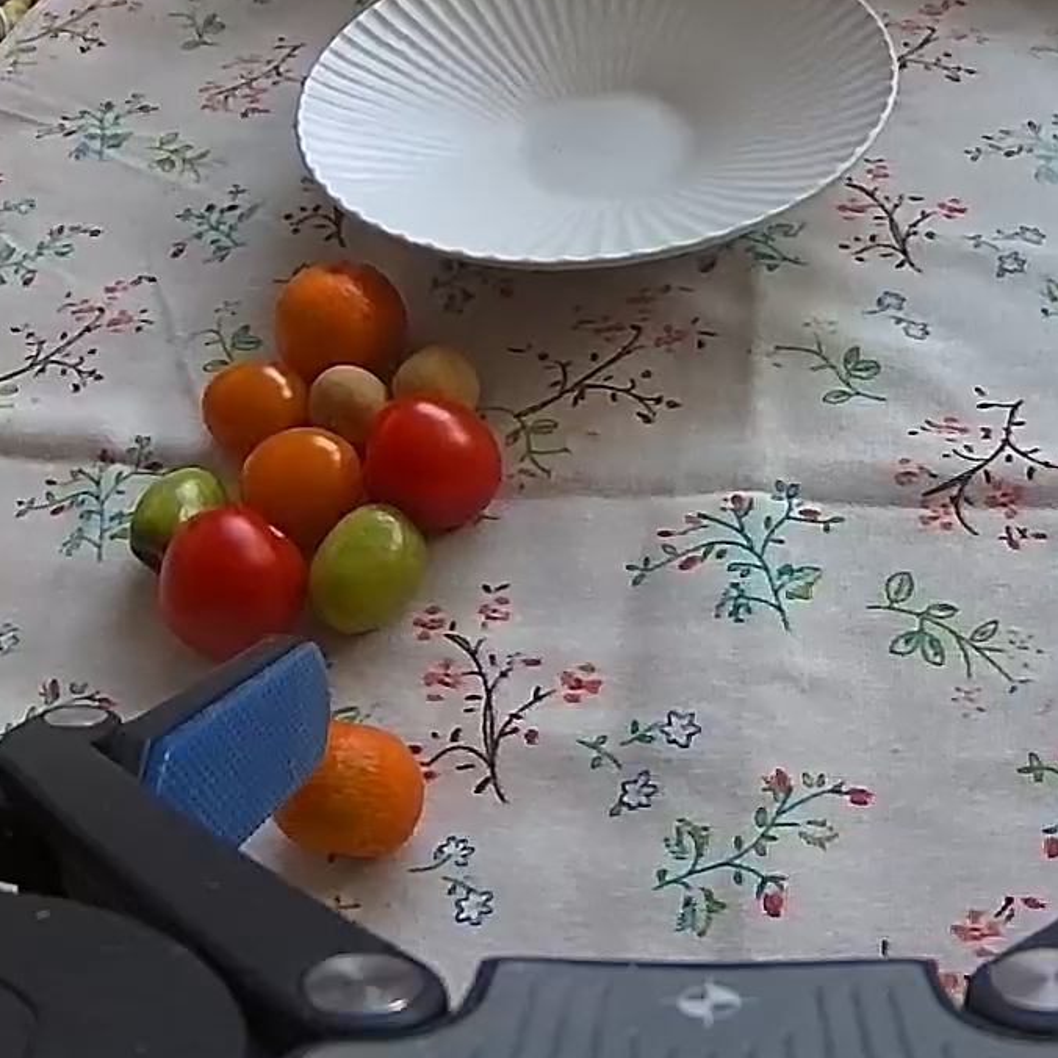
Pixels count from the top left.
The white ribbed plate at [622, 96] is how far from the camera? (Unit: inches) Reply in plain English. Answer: The z-distance from the camera to the white ribbed plate at [622, 96] is 17.7 inches.
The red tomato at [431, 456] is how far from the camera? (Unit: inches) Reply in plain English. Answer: The z-distance from the camera to the red tomato at [431, 456] is 12.1 inches.
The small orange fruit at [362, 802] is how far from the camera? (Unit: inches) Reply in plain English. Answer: The z-distance from the camera to the small orange fruit at [362, 802] is 9.4 inches.
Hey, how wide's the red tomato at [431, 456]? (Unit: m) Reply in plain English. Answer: From the image, the width of the red tomato at [431, 456] is estimated at 0.038 meters.
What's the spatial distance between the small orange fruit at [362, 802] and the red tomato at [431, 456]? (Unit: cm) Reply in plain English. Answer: The actual distance between the small orange fruit at [362, 802] and the red tomato at [431, 456] is close to 10.0 centimeters.
